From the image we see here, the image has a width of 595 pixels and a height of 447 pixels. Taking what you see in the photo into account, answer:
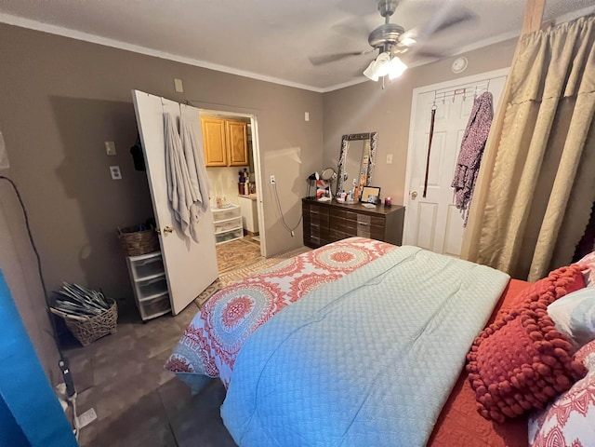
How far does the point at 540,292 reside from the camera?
0.94 metres

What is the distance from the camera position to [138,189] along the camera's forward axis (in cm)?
225

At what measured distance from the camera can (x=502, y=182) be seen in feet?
5.77

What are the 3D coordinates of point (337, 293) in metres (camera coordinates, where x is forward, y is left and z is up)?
(1.19, -0.20, -0.34)

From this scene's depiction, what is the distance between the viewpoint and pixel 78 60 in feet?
6.12

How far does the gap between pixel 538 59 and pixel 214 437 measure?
2.96 meters

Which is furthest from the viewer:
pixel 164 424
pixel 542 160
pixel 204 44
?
pixel 204 44

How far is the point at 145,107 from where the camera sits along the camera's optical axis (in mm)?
1811

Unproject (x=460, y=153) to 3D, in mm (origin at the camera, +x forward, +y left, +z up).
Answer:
(2439, -1634, 703)

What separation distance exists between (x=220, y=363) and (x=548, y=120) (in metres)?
2.39

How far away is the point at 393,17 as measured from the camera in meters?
1.74

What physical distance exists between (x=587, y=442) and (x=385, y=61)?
2.05 meters

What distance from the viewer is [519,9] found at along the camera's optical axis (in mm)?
1676

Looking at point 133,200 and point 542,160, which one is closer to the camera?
point 542,160

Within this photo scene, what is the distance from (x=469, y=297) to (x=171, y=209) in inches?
85.3

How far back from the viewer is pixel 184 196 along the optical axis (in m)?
2.09

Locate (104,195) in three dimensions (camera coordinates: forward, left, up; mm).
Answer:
(2105, 1668, 245)

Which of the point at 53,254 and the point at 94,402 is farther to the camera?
the point at 53,254

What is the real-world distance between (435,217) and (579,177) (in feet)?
4.18

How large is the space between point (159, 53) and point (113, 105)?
639mm

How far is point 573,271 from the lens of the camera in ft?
3.33

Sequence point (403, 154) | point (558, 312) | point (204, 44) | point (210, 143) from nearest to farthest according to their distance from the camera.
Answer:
1. point (558, 312)
2. point (204, 44)
3. point (403, 154)
4. point (210, 143)

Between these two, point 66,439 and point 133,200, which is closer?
point 66,439
